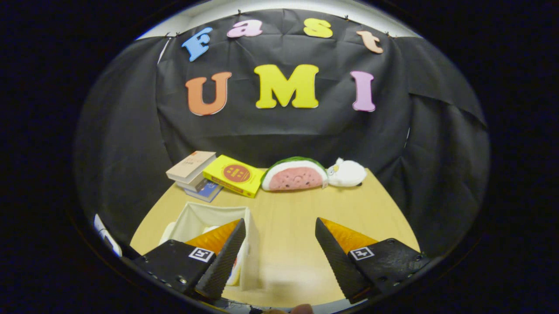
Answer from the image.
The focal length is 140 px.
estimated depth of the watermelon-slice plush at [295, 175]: 57.9 centimeters.
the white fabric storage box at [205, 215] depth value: 33.2 centimeters.
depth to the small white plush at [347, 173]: 57.5 centimeters.
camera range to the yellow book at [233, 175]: 59.8 centimeters.
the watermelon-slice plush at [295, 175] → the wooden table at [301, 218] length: 20.2 centimeters.
